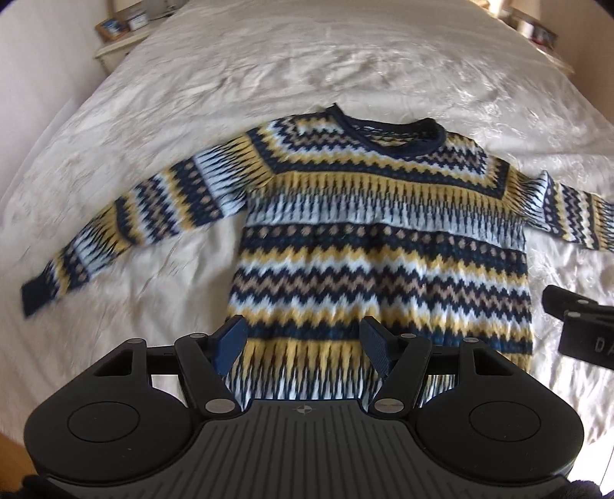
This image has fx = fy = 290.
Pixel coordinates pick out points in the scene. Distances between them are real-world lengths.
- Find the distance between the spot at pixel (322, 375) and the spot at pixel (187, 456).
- 8.9 in.
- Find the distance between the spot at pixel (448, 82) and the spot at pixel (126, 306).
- 28.8 in.
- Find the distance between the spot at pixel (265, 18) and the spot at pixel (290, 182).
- 30.4 in.
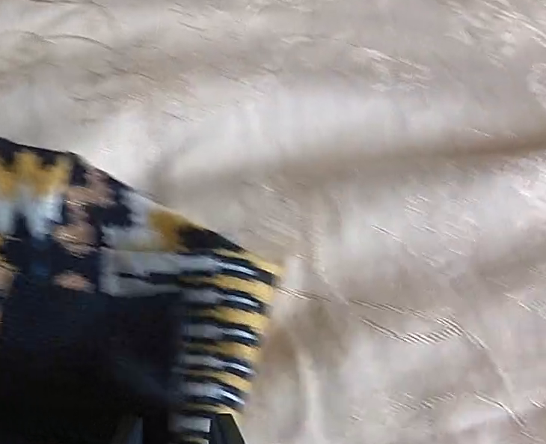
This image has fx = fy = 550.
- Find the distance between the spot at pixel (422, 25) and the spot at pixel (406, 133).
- 3.7 in.
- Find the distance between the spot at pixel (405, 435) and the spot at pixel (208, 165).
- 5.1 in.
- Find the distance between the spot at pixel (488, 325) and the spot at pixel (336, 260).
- 2.7 in.
